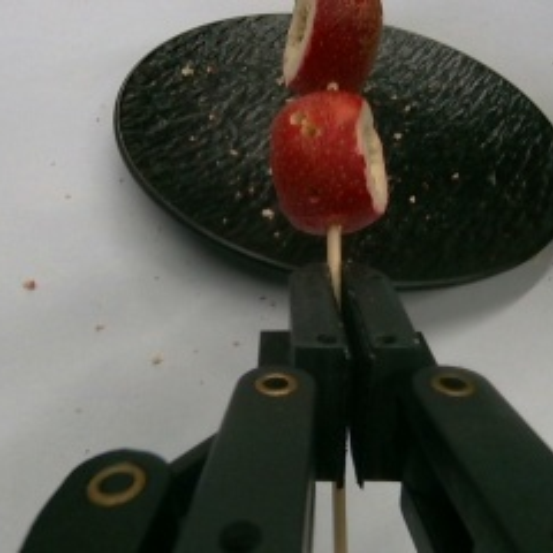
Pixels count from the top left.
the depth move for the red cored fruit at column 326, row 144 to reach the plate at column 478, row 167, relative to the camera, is farther
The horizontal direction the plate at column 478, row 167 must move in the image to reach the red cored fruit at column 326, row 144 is left.
